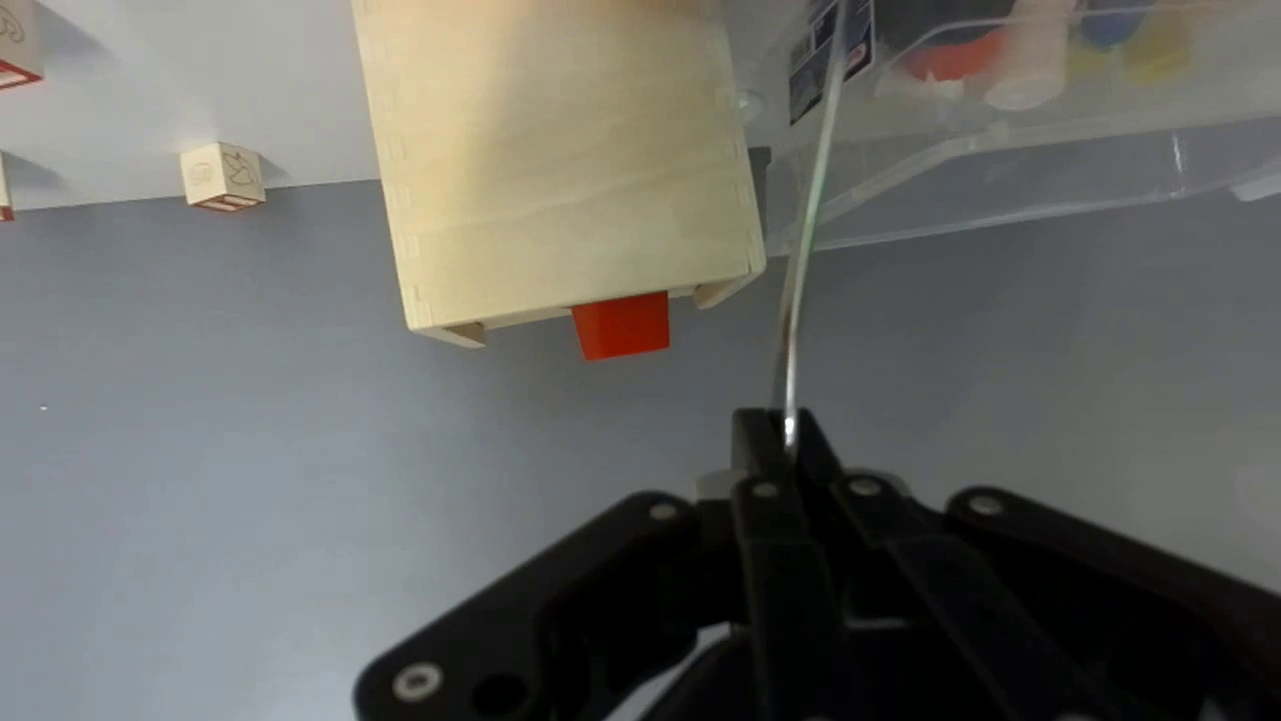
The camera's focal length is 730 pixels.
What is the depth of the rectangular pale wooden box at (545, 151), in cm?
28.0
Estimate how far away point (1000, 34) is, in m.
0.33
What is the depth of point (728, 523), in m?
0.12
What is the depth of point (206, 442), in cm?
51.4
